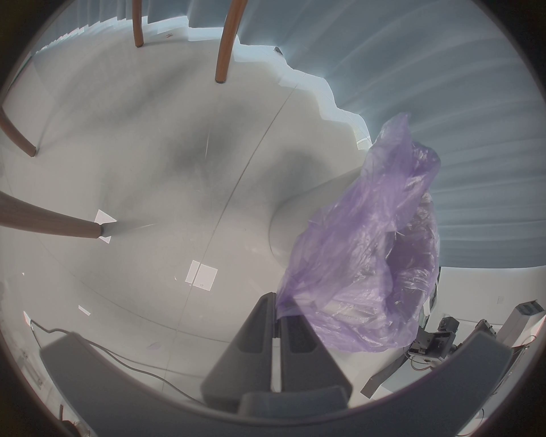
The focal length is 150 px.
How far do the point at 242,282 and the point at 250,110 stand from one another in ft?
1.262

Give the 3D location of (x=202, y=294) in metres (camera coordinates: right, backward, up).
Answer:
(-0.130, -0.238, -0.139)

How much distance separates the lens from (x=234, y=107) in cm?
28.6

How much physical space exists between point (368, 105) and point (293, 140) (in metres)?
0.376

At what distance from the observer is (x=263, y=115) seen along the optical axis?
31.5 cm

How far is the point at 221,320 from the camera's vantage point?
24.7cm

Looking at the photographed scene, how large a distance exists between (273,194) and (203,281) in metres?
0.222

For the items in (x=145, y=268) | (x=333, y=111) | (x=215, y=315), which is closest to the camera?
(x=145, y=268)

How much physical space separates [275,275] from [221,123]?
346mm

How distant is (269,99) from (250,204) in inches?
11.61

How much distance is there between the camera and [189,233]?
239 mm

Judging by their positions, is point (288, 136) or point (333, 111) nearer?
point (288, 136)

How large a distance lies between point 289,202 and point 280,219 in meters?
0.044

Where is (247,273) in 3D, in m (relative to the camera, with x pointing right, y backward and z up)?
(-0.051, -0.277, -0.107)

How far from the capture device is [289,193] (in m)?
0.328

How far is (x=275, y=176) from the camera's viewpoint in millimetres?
317

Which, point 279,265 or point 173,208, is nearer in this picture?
point 173,208

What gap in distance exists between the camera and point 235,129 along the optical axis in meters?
0.285

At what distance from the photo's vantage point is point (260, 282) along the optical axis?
0.940 ft

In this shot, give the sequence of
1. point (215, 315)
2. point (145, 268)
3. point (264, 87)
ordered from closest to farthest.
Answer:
point (145, 268)
point (215, 315)
point (264, 87)

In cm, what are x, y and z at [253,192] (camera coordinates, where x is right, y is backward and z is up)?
(-4.0, -29.4, 5.4)

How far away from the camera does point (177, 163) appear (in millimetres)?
235
